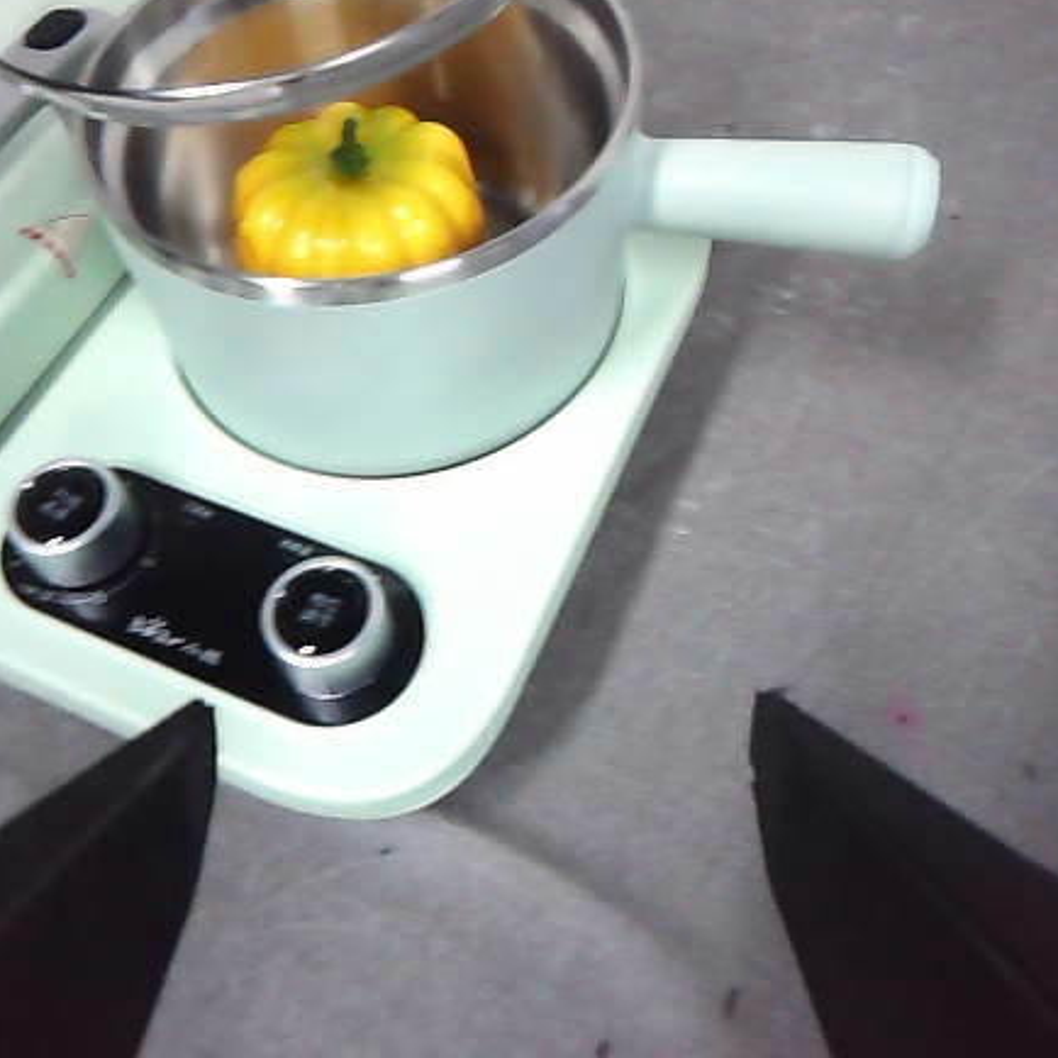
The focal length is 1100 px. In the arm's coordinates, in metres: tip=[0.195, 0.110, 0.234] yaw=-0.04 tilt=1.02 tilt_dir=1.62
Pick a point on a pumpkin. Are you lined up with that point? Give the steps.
Pumpkin: at (357, 186)
Spot straight below the gripper: below the image
Gap right in the image ≈ -0.052 m
Gap up in the image ≈ 0.220 m
Image right, in the arm's axes = (cos(yaw), sin(yaw)) = (cos(-0.04), sin(-0.04)) = (0.999, -0.040)
Image up, in the arm's axes = (-sin(yaw), cos(yaw)) = (0.040, 0.999)
Move = gap right × image right + gap up × image up = -0.052 × (0.999, -0.040) + 0.220 × (0.040, 0.999) = (-0.043, 0.222) m
Goal = tip + move = (0.195, 0.110) + (-0.043, 0.222) = (0.152, 0.332) m
Distance to move = √((-0.043)² + 0.222²) = 0.226 m
Lined up (within 0.02 m)? 0.226 ≥ 0.02, so no
